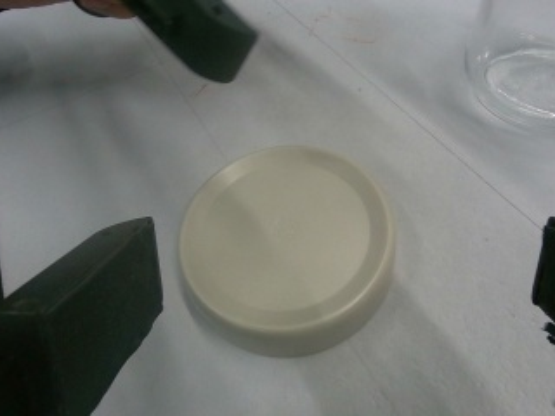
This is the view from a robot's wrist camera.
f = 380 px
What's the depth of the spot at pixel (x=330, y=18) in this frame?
I'd say 0.249 meters.
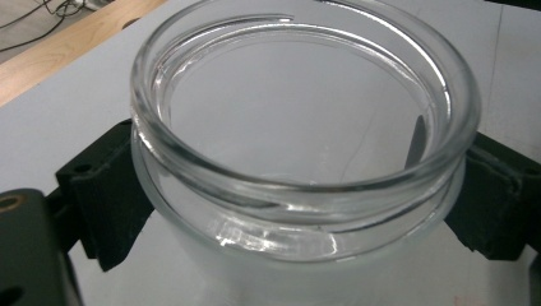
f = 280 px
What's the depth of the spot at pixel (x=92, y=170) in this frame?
I'd say 0.066 meters.
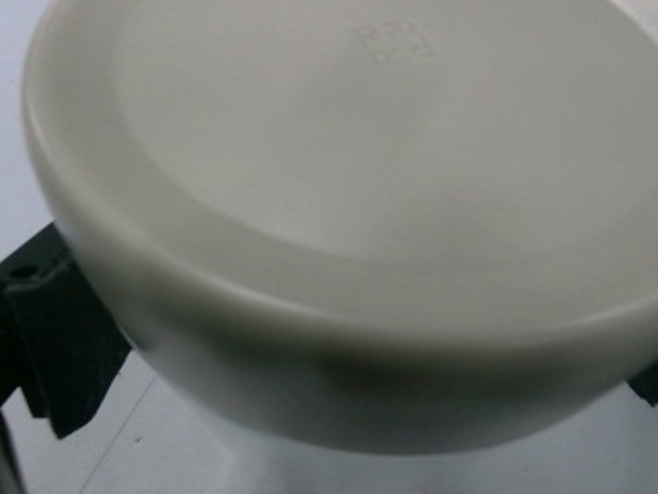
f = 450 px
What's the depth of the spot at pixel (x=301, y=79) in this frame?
I'd say 0.074 meters.
